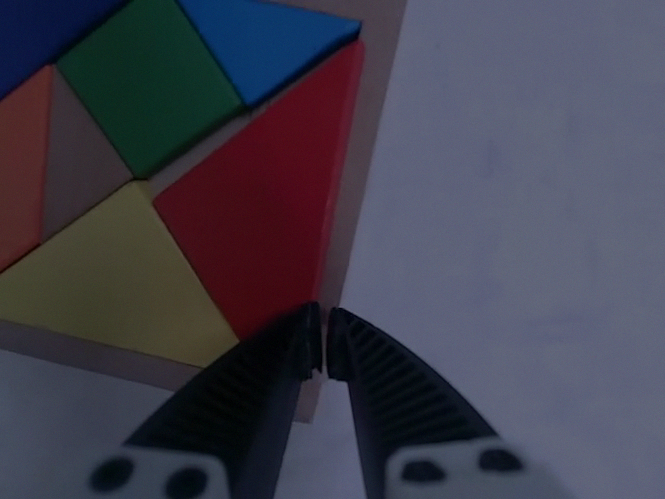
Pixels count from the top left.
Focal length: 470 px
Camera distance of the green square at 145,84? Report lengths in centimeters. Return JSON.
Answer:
{"estimate_cm": 12.2}
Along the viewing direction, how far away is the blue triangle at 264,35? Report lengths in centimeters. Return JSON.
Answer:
{"estimate_cm": 11.7}
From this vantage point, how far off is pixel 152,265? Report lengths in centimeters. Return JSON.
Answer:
{"estimate_cm": 13.5}
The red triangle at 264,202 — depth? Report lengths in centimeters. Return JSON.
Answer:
{"estimate_cm": 12.4}
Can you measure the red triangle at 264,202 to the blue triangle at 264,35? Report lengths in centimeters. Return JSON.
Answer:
{"estimate_cm": 4.1}
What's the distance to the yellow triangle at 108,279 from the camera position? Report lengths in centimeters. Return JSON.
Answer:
{"estimate_cm": 13.7}
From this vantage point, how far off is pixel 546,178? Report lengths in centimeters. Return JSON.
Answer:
{"estimate_cm": 12.5}
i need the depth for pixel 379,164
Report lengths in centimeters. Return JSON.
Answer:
{"estimate_cm": 12.7}
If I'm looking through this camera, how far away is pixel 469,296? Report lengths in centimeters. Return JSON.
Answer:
{"estimate_cm": 13.4}
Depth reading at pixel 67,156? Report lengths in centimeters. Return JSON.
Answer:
{"estimate_cm": 13.1}
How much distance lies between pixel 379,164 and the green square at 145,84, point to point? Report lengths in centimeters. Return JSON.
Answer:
{"estimate_cm": 6.4}
